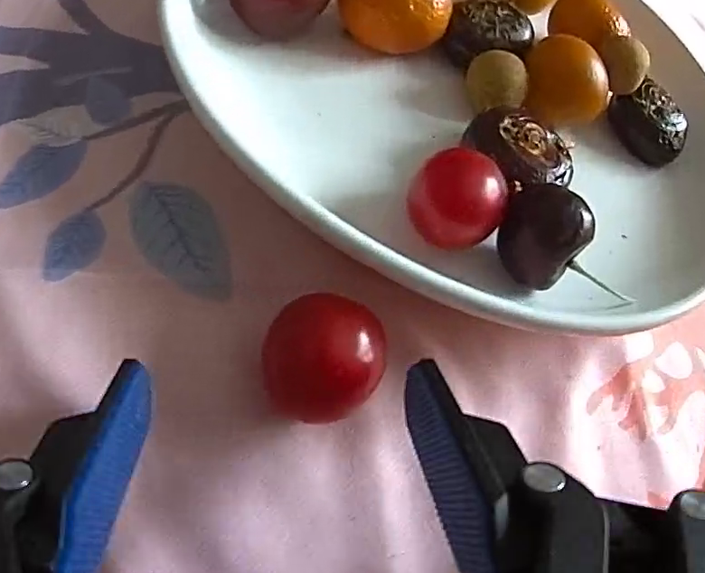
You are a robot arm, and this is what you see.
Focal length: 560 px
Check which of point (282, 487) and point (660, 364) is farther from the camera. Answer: point (660, 364)
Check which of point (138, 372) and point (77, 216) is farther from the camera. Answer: point (77, 216)
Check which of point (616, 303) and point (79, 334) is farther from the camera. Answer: point (616, 303)
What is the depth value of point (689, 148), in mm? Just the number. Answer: 217
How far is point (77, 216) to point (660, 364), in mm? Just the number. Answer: 203
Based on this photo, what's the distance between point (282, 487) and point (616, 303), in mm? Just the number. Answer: 114
